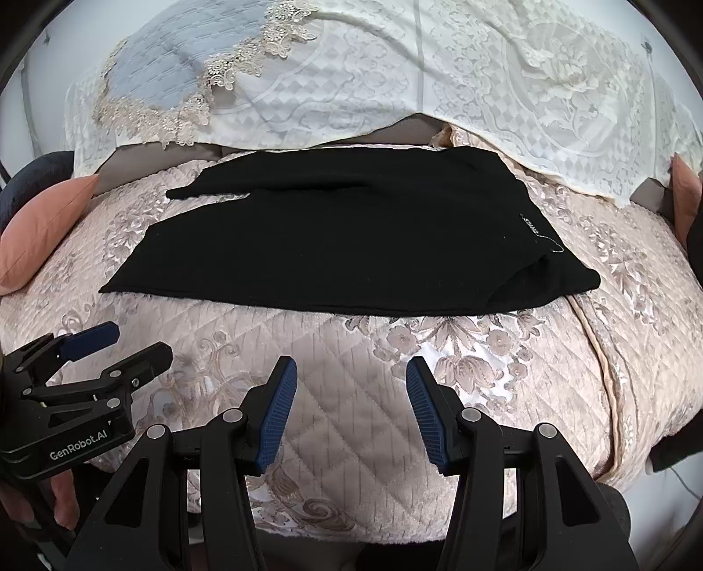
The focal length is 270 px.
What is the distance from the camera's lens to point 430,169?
0.349m

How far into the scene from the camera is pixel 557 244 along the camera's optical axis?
23.1cm

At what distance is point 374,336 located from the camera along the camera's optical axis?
0.630 feet

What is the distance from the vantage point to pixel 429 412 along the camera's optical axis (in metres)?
0.082

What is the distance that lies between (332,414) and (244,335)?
0.093m

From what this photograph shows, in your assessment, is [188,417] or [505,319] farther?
[505,319]

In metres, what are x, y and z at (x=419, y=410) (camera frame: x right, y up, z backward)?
(0.026, -0.044, -0.093)

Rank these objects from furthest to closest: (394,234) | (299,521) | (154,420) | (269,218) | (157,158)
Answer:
(157,158) → (269,218) → (394,234) → (154,420) → (299,521)

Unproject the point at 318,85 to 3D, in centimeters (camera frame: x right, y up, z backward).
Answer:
(-6.2, 41.5, -41.5)

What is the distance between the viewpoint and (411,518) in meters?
0.115

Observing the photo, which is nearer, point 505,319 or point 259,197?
point 505,319

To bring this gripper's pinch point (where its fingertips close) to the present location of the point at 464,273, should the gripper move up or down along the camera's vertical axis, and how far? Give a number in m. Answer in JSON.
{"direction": "up", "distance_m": 0.054}

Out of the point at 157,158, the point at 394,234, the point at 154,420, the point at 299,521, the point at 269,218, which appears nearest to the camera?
the point at 299,521

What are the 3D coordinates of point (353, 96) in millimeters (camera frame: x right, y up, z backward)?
(6, 387, -421)

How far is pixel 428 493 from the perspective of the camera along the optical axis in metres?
0.123

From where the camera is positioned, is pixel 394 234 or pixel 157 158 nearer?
pixel 394 234

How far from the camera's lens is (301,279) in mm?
226

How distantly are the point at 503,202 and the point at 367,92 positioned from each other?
0.344 metres

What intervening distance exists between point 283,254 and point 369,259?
0.082m

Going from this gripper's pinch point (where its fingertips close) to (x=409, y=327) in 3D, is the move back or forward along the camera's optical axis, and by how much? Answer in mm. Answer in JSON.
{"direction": "forward", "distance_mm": 66}

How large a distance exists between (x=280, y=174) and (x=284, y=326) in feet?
0.860

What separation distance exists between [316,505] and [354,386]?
0.273ft

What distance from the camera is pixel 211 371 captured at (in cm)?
17.8

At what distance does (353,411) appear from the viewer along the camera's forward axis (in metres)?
0.158

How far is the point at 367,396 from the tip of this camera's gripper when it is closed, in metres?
0.046

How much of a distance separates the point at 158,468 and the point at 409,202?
30.4 cm

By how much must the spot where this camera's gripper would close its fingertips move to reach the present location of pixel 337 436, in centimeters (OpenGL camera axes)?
(-0.9, -5.0, -2.0)
